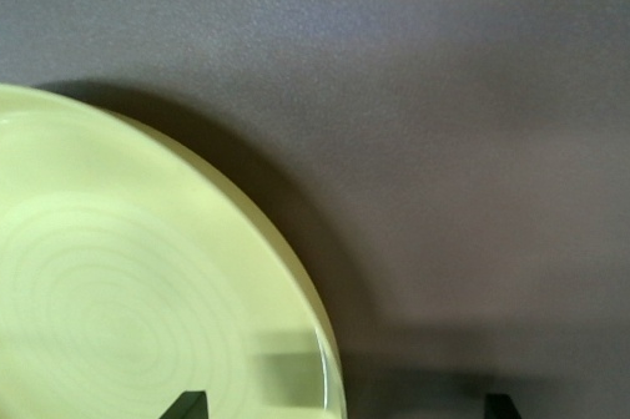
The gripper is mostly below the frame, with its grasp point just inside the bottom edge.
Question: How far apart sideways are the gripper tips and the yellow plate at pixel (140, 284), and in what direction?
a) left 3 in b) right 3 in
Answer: a

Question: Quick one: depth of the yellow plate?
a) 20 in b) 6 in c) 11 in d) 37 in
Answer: b

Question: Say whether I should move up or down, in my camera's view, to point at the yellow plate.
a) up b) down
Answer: a

